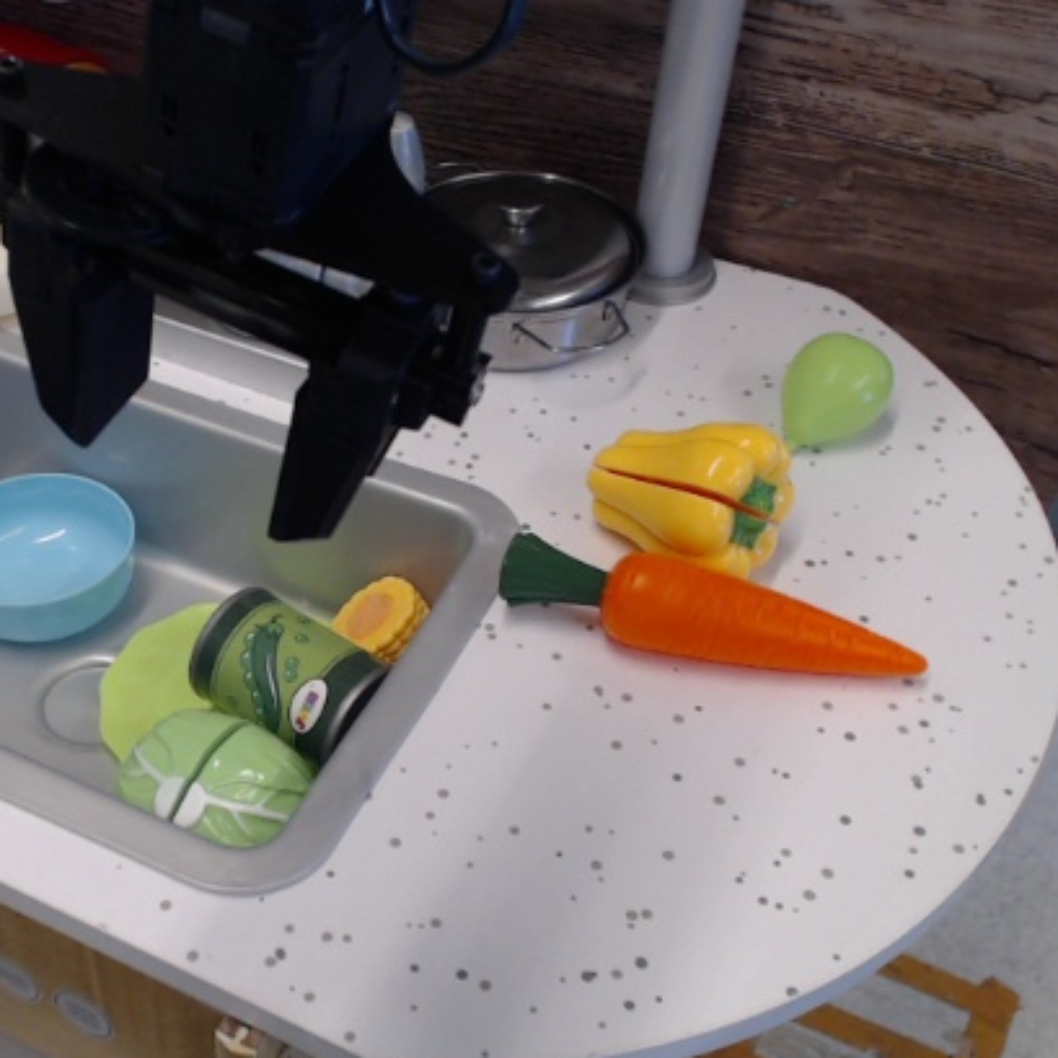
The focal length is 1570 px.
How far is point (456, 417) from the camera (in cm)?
27.1
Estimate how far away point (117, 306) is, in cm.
30.8
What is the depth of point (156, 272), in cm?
28.3
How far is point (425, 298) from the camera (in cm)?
26.8
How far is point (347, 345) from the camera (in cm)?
26.3
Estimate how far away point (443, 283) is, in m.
0.254
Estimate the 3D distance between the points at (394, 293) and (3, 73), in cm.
7.9
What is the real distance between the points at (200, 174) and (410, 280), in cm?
3.8
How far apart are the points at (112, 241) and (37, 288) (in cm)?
1.6
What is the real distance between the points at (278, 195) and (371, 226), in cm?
1.8
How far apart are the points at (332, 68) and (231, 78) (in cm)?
1.6
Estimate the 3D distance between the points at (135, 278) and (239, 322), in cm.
2.2
